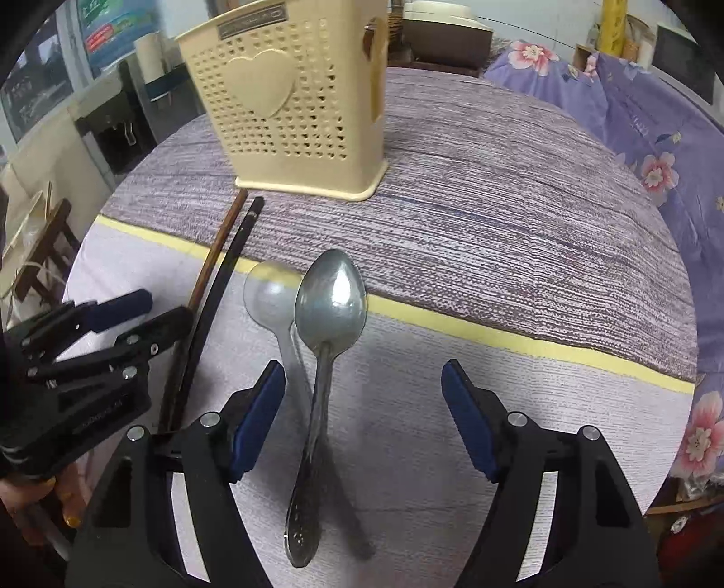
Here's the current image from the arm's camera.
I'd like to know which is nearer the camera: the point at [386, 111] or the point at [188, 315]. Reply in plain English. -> the point at [188, 315]
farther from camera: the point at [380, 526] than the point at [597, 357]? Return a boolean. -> false
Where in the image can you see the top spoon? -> [330, 308]
